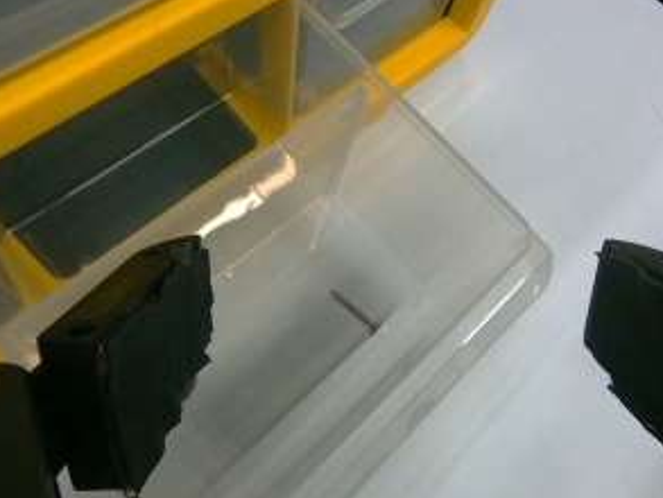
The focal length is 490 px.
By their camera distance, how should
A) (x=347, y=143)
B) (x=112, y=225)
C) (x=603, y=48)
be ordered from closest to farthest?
(x=347, y=143), (x=112, y=225), (x=603, y=48)

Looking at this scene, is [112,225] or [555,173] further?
[555,173]

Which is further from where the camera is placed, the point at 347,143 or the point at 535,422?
the point at 535,422

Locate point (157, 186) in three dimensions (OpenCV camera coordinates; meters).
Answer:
(-0.073, -0.026, 0.209)

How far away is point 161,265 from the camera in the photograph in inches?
3.36

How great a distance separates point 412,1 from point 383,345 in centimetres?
15.8

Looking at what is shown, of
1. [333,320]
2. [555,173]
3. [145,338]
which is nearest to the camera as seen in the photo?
[145,338]

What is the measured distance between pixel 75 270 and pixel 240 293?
65 millimetres

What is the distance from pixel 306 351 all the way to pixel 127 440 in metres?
0.148

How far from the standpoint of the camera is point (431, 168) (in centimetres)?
15.1

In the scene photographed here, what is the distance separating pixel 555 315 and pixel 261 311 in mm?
142

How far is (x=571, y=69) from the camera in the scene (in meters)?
0.294

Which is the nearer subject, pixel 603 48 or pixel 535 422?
pixel 535 422

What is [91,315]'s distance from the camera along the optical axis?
0.070 m

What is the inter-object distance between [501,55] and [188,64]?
182 mm

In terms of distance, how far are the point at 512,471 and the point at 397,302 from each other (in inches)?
3.48

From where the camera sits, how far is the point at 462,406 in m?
0.215

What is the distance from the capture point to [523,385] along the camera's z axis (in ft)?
0.729

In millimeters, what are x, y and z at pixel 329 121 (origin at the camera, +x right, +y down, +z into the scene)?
(-1, -39, 148)

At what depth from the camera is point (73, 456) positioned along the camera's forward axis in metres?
0.068

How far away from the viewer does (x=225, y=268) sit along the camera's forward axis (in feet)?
0.680

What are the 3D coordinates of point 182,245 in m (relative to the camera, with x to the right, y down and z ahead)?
(-0.028, -0.001, 0.094)

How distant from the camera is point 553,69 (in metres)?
0.292
